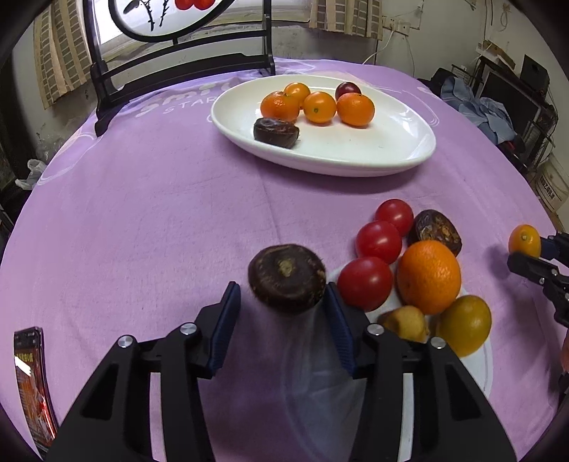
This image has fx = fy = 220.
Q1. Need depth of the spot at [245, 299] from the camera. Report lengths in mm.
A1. Maybe 122 mm.

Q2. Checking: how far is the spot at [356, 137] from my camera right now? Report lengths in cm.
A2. Its depth is about 21.3 cm.

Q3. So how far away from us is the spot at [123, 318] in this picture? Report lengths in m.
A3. Estimated at 0.108 m.

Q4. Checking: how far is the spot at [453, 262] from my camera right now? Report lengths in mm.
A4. Around 93 mm.

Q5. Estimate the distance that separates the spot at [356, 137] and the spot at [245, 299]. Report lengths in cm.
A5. They're about 19.9 cm apart.

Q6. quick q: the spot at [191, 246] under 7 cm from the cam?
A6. no

